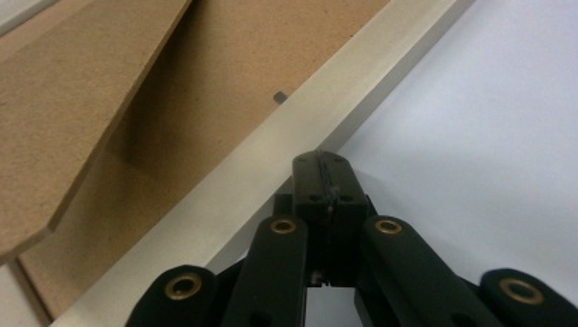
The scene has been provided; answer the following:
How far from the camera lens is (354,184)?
0.089 meters

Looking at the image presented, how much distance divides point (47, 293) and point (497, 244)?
0.697 feet

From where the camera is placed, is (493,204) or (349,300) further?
(493,204)

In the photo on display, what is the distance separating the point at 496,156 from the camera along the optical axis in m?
0.136

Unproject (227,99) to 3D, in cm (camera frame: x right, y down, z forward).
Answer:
(-3.8, -4.0, 19.2)

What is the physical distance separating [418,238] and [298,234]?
1.07 inches

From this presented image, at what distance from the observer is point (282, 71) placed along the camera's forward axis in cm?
19.0

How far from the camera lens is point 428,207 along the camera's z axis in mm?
131

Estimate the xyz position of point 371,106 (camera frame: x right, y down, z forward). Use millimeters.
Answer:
(44, -30, 163)

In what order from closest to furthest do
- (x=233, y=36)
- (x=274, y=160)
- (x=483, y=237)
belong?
1. (x=483, y=237)
2. (x=274, y=160)
3. (x=233, y=36)

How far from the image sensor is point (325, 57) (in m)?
0.186

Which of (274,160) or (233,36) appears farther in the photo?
(233,36)

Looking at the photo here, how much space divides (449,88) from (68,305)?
216mm

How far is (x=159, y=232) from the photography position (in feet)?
0.492

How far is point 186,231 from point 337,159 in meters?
0.080

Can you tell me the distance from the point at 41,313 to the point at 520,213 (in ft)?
0.716

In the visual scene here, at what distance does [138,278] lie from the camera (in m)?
0.132

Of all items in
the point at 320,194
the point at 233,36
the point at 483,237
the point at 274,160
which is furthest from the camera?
the point at 233,36

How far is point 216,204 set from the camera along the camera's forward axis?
0.148 meters

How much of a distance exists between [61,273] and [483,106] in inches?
9.13

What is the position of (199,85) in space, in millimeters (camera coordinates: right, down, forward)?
(-59, -51, 202)

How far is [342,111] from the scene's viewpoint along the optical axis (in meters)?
0.154
